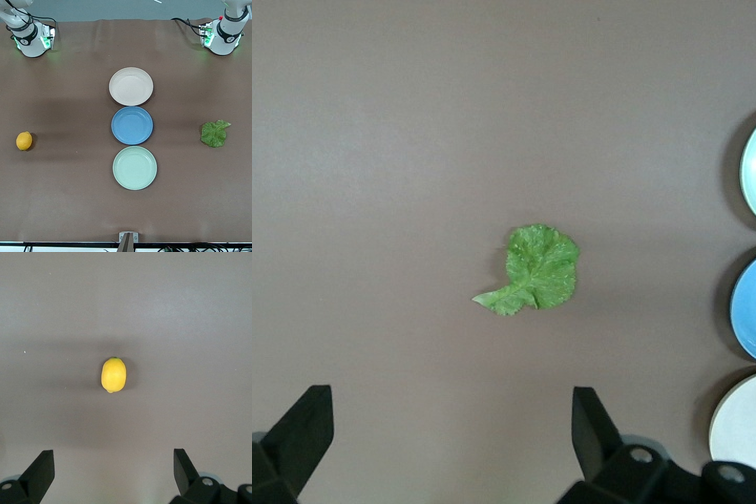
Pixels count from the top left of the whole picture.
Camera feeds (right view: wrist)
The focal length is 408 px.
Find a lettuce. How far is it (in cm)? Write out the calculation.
Location: (536, 270)
Endpoints: (512, 314), (560, 232)
Size in pixels = sqrt((560 - 512)^2 + (314 - 232)^2) = 95 px
Actual size ≈ 14.3 cm
Depth = focal length * actual size / size in pixels = 408 * 14.3 / 95 = 61.4 cm
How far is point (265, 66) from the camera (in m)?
0.570
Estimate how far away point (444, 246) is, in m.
0.613
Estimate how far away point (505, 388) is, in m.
0.650
